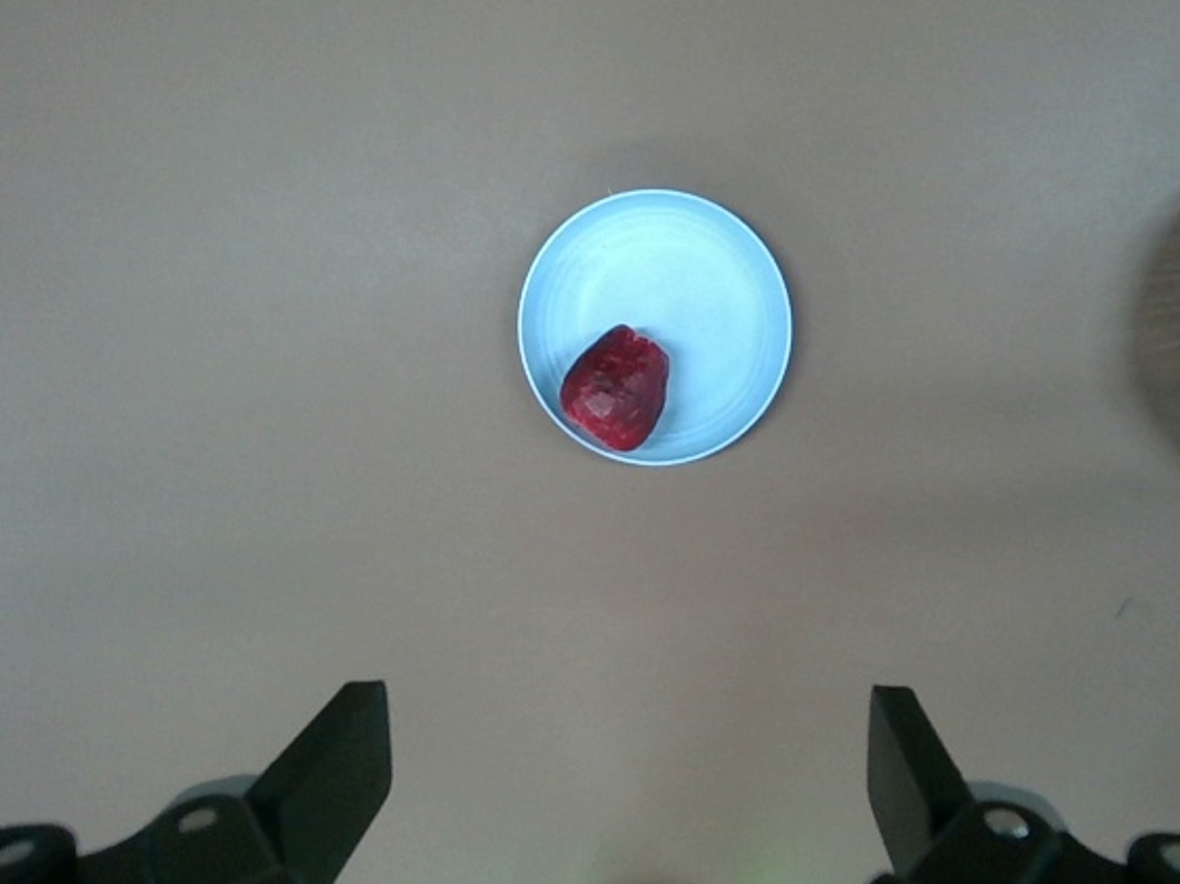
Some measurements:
Ignore everything else; how wide is the apple? Answer in a sentence.
In reality, the apple is 2.7 inches wide.
Tell me how wide the blue plate is. Answer in a sentence.
Side to side, the width of the blue plate is about 7.8 inches.
How far is the apple at (619,388) from the blue plate at (707,270)? Answer in a sentence.
The 3D distance between the apple and the blue plate comes to 4.6 inches.
Depth estimate for the apple, please. Answer in a sentence.
From the lens, the apple is about 21.8 inches away.
Estimate the distance between the camera and the blue plate. Answer in a sentence.
The blue plate lies at roughly 23.6 inches from the camera.
